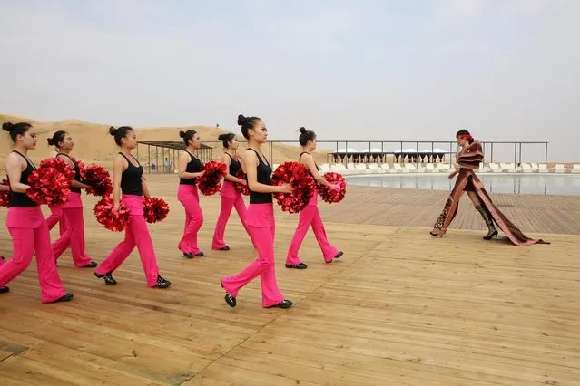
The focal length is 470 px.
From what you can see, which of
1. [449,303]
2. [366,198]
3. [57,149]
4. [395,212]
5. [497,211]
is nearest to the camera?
[449,303]

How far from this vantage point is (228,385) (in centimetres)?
294

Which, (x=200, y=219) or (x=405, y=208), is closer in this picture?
(x=200, y=219)

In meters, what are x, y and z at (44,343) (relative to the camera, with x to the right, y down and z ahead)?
(-1.90, 1.17, 3.62)

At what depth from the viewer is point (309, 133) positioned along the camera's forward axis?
6.09 meters

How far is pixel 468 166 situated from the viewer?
8.06 meters

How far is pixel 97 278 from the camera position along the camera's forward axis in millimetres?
5754

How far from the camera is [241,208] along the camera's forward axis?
23.7ft

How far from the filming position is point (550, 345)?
3549 mm

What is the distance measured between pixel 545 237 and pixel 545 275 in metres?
2.89

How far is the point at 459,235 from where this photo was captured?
8.66m

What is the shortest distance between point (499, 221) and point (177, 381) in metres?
6.41

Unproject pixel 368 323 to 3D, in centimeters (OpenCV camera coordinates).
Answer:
(69, 114, 408)

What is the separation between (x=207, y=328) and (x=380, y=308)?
65.5 inches

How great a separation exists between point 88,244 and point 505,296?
6.70 meters

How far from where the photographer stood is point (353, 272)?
235 inches

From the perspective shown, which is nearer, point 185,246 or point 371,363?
point 371,363

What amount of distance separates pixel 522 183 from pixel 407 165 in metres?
17.0

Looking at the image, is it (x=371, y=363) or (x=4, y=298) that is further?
(x=4, y=298)

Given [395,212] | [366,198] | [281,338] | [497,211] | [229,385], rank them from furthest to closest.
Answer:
[366,198]
[395,212]
[497,211]
[281,338]
[229,385]

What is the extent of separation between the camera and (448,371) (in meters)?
3.13

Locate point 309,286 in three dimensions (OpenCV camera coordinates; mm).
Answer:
(227, 1069, 5312)

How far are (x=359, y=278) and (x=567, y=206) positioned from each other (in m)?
10.5
